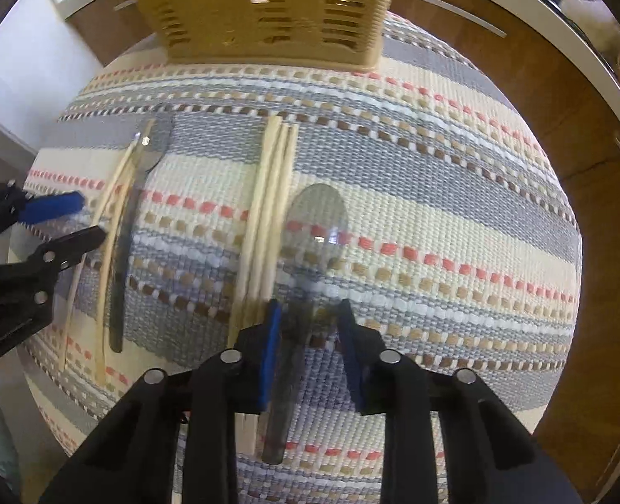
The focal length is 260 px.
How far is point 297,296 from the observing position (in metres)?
0.128

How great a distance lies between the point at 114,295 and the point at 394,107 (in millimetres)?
223

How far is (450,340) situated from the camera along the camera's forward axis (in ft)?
0.412

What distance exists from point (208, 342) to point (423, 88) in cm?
22.2

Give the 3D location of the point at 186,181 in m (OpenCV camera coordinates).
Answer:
(-0.075, -0.042, 0.139)

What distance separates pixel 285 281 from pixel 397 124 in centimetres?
12.0

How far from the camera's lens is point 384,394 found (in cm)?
7.0

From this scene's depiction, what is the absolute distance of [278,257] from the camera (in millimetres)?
132

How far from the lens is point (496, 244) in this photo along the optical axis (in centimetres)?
13.3

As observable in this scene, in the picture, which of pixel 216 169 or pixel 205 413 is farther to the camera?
pixel 216 169

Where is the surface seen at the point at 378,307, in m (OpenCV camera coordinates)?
(0.036, 0.029, 0.129)

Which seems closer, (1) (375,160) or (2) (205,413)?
(2) (205,413)

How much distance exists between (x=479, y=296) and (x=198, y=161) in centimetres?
19.1

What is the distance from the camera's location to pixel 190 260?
132 millimetres

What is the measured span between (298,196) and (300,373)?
95 millimetres

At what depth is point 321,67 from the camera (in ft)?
0.490

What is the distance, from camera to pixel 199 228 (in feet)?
0.441

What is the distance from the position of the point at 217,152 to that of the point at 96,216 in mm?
104

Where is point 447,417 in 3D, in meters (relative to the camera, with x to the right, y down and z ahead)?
(0.045, 0.054, 0.062)

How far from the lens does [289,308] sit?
0.418 feet
